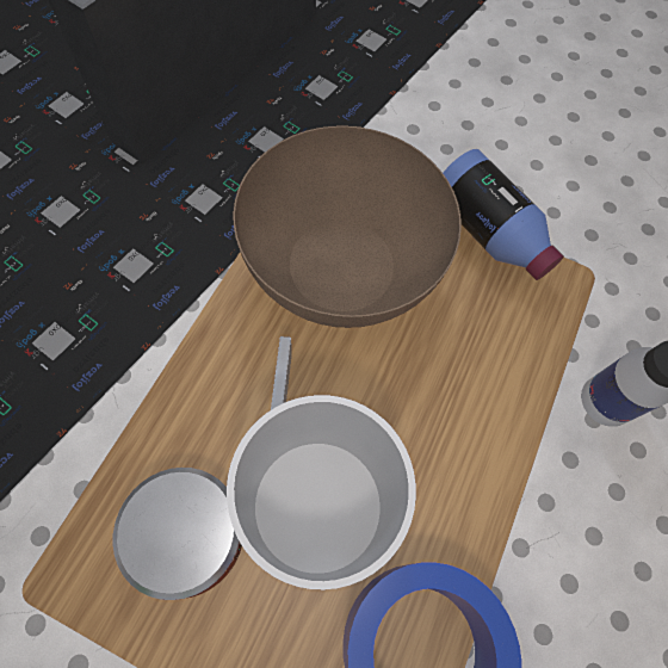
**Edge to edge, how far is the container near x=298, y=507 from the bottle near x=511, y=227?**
20.4 cm

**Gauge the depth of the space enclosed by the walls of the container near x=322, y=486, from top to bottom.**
9.7 cm

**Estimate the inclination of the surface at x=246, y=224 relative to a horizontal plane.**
71°

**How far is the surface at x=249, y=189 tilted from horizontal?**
81°

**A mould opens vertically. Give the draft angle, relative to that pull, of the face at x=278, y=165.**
13°

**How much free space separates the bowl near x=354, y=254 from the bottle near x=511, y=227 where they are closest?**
3.2 cm

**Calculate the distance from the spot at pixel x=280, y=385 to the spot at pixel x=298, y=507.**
9.1 cm

